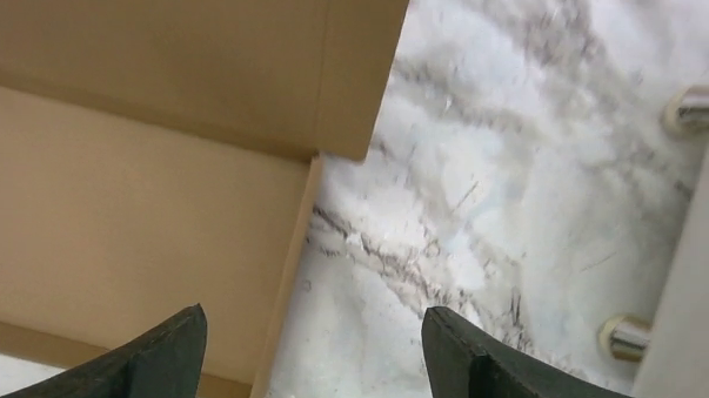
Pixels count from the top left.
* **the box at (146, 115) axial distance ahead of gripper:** 13.6cm
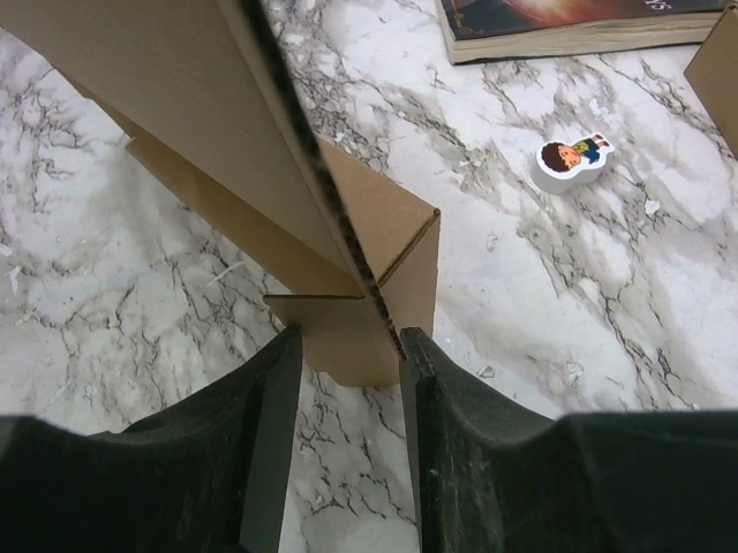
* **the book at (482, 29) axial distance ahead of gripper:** 26.6cm
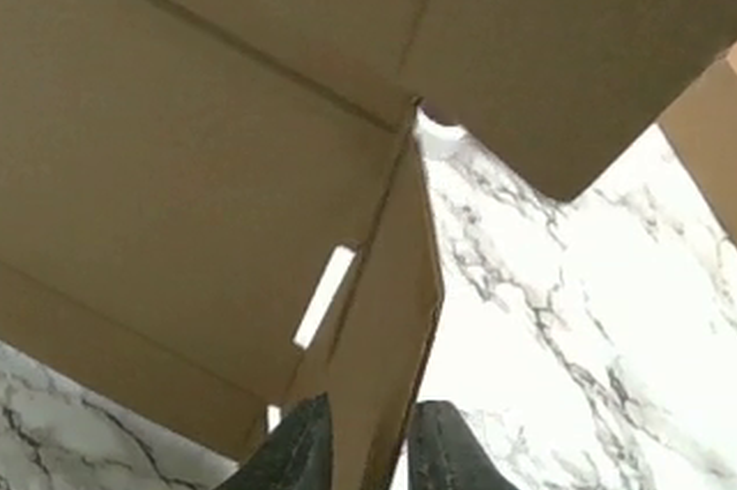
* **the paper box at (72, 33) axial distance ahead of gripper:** 5.8cm
